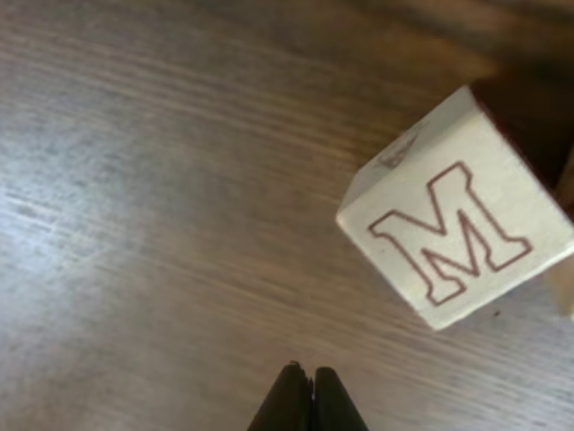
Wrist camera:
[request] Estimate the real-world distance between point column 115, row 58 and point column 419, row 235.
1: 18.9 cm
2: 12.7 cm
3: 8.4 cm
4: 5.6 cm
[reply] 3: 8.4 cm
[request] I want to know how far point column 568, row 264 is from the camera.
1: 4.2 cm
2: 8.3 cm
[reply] 2: 8.3 cm
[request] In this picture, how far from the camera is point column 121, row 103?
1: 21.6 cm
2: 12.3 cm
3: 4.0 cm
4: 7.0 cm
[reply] 2: 12.3 cm
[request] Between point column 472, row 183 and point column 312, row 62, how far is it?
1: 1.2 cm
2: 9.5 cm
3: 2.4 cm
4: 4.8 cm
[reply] 4: 4.8 cm
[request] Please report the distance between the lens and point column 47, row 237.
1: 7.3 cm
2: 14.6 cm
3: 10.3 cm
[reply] 2: 14.6 cm
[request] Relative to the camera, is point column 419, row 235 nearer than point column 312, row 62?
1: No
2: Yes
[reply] 2: Yes
